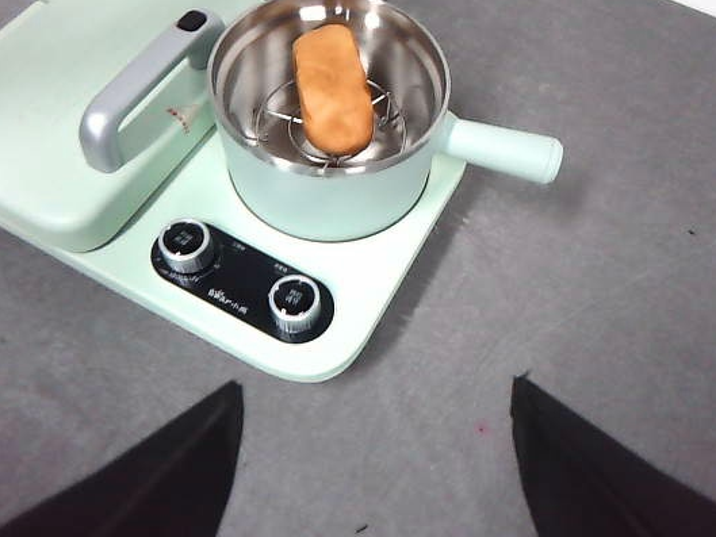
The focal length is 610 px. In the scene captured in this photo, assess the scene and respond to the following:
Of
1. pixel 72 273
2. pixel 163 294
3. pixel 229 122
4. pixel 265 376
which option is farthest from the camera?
pixel 72 273

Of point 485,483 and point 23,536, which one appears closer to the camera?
point 23,536

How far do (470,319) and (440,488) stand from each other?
127 millimetres

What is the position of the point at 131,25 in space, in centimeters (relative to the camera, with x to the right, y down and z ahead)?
(-17.3, -18.7, 47.0)

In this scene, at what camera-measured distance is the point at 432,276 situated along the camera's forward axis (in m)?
0.486

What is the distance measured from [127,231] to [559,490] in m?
0.385

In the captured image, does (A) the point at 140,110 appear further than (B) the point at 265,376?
No

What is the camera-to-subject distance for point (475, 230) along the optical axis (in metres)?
0.508

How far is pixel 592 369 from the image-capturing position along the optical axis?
0.456 m

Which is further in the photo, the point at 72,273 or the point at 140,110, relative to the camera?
the point at 72,273

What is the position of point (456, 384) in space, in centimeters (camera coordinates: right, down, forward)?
(7.2, 8.5, 44.7)

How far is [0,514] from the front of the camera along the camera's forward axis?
0.396 meters

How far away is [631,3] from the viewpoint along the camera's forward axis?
64.5 centimetres

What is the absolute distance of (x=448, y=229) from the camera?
1.664 ft

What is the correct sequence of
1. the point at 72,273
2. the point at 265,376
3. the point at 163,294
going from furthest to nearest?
the point at 72,273 → the point at 265,376 → the point at 163,294

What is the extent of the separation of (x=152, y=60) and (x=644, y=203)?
16.26 inches

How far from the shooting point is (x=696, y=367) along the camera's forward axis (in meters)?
0.460

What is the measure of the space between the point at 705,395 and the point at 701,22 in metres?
0.417

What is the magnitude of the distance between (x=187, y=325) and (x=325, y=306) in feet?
0.300

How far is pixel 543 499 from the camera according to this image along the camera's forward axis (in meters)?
0.103

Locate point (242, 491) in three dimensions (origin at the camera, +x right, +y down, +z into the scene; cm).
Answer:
(-7.5, 14.6, 40.7)

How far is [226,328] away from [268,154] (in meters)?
0.116

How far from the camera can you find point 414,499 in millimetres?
409
